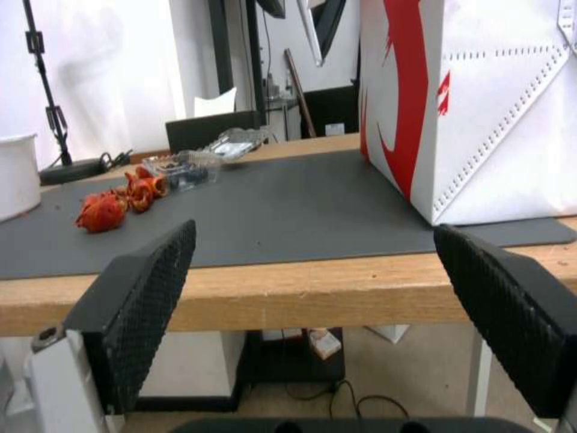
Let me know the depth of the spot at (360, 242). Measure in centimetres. 24.1 centimetres
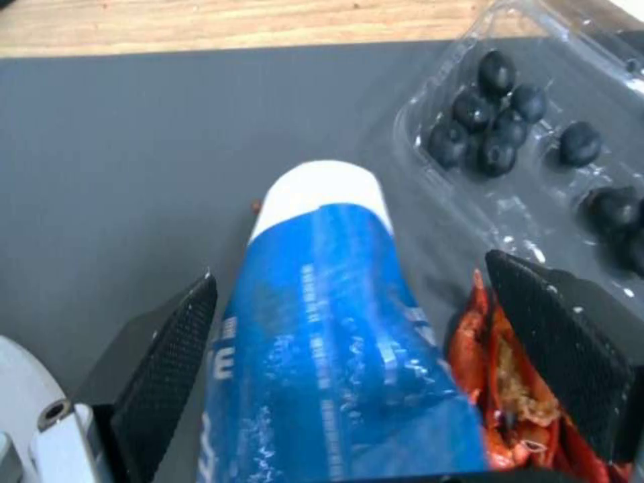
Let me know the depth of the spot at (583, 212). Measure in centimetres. 16.6 centimetres
